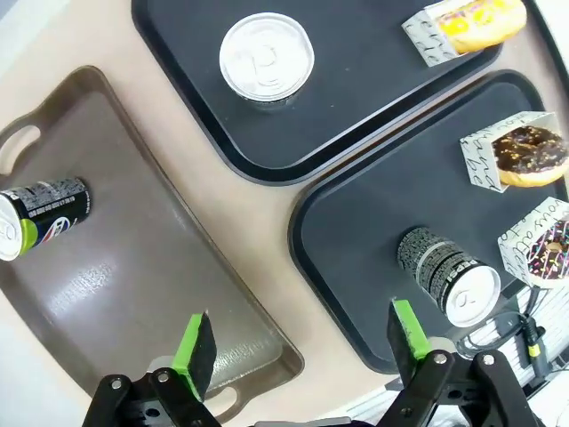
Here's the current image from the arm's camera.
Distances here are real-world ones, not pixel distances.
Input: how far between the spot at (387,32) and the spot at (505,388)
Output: Approximately 29.8 centimeters.
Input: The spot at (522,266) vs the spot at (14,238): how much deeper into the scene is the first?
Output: Approximately 11.4 centimeters.
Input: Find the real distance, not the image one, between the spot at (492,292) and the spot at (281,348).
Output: Approximately 22.9 centimeters.
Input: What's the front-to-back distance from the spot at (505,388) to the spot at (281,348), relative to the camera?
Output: Approximately 27.3 centimeters.
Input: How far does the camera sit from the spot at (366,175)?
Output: Approximately 29.7 centimeters.
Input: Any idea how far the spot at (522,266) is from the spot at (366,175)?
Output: Approximately 21.1 centimeters.
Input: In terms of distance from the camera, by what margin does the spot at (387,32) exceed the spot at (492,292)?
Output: Approximately 5.1 centimeters.
